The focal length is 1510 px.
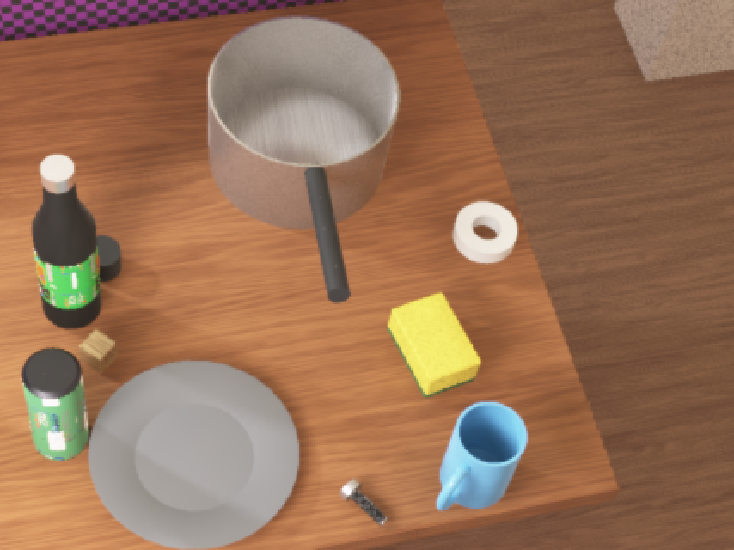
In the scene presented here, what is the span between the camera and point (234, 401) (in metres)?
1.489

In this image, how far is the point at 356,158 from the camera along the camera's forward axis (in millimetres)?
1540

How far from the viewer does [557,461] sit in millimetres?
1503

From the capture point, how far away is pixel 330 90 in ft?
5.619

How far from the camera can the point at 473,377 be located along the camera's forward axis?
5.032 ft

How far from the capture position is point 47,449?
4.664ft

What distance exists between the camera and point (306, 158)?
1667 millimetres

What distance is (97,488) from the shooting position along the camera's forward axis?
141.7cm

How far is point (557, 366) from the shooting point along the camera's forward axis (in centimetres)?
156.2
